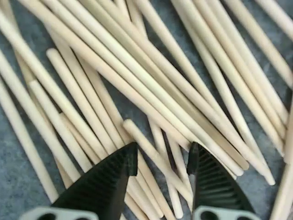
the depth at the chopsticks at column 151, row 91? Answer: I'd say 123 mm.
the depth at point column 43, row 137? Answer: I'd say 130 mm.
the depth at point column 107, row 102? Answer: I'd say 128 mm.
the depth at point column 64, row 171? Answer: I'd say 138 mm.
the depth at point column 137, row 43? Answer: I'd say 117 mm.
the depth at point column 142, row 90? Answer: I'd say 120 mm.
